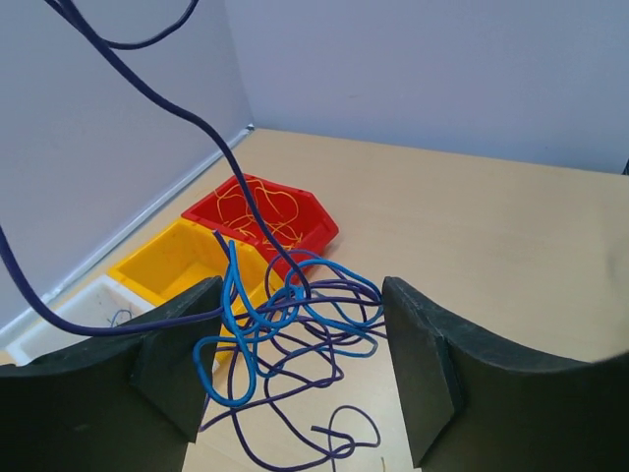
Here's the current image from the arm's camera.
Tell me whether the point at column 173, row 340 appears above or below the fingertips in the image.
below
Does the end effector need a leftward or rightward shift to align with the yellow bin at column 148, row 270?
left
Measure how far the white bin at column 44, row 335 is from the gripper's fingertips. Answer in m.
0.397 meters
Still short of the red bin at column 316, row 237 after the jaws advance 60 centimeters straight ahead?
no
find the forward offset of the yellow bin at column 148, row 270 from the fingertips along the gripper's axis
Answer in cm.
20.3 centimeters
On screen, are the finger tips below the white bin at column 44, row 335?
no
